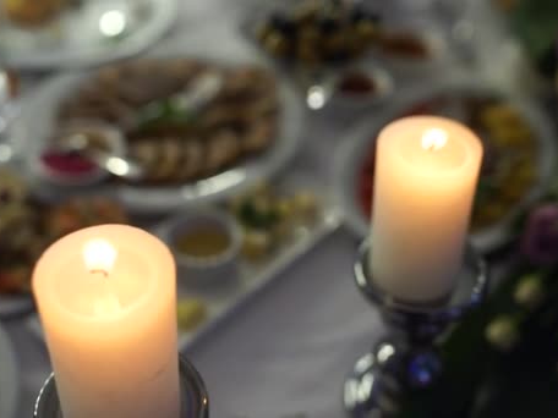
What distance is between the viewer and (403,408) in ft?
2.68

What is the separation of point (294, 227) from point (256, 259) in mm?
73

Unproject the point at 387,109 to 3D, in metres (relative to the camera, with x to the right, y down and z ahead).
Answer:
(0.16, -0.14, 1.22)

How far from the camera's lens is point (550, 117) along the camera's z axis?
122cm

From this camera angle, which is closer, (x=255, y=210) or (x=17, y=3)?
(x=255, y=210)

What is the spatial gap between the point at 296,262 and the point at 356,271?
11.8 inches

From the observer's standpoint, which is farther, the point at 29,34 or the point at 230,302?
the point at 29,34

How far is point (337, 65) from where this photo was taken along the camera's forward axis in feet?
4.10

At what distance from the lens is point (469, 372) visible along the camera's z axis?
2.79 ft

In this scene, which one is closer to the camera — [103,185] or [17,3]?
[103,185]

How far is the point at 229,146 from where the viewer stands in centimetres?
115

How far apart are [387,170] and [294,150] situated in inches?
20.9

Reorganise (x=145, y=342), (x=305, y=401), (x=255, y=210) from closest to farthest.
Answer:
(x=145, y=342), (x=305, y=401), (x=255, y=210)

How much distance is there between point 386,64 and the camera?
1.31 meters

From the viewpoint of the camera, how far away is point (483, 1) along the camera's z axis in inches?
58.2

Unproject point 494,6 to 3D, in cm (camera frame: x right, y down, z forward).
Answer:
(37, -35, 146)

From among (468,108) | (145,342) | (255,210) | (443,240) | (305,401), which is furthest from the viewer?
(468,108)

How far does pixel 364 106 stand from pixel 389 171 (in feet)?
1.99

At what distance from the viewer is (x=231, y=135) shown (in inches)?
46.4

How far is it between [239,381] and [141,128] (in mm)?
442

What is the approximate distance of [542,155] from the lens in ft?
3.77

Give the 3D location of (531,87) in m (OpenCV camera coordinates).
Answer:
(0.36, -0.18, 1.22)

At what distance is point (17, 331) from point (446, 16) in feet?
2.95
